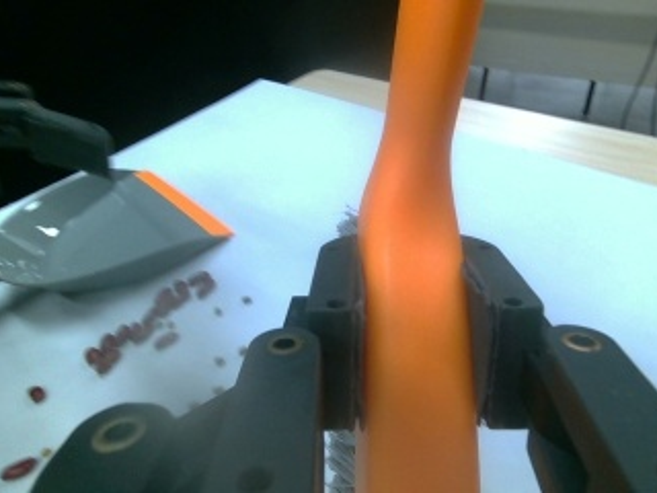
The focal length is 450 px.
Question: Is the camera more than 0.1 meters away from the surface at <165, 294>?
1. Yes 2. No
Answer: 1

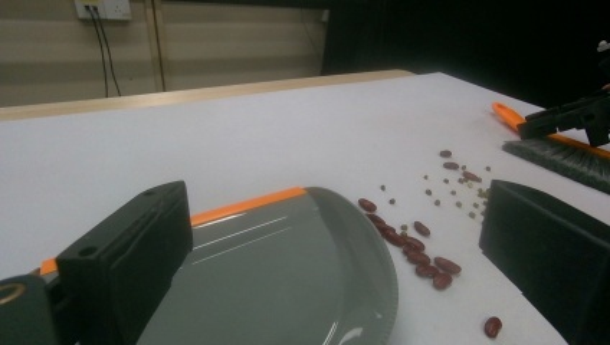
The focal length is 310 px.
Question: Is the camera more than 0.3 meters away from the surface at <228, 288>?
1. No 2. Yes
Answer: 1

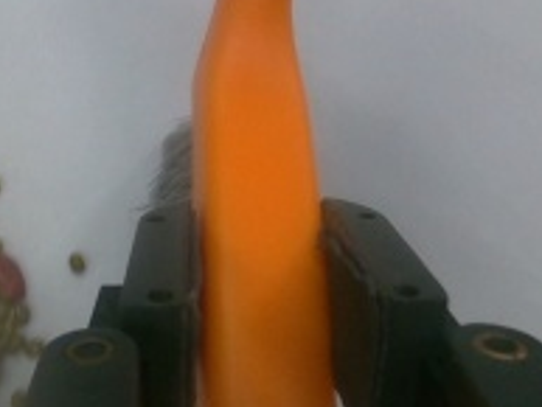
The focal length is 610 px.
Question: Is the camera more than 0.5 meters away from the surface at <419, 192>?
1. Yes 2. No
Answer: 2

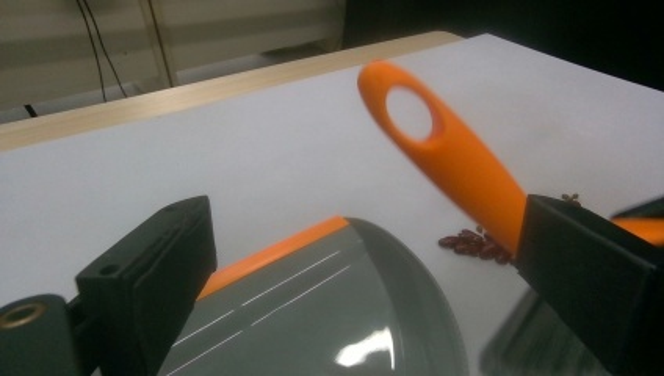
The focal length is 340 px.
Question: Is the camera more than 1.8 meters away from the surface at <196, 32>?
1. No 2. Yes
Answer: 1

